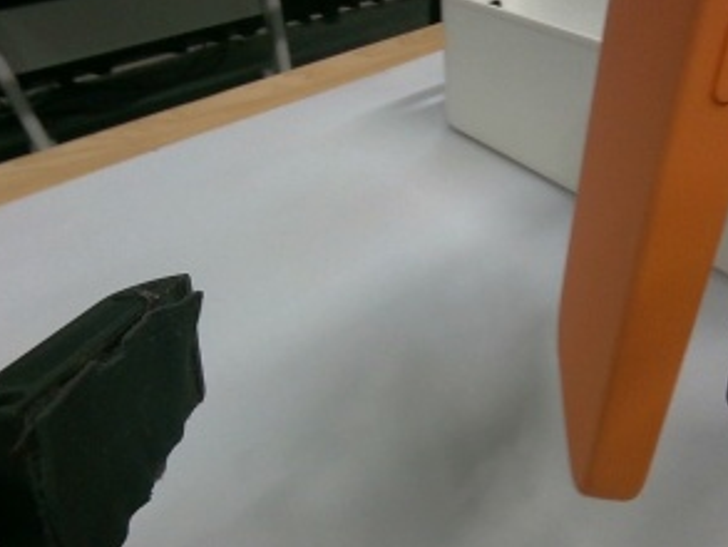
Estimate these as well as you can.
Given 20 in, is the spot at 542,361 nearer the camera than that? Yes
Estimate depth: the spot at 185,234. Report lengths in inches. No need to be exact. 12 in
What depth does the camera see the spot at 691,115 at? Report lengths in inches. No need to be exact. 3 in
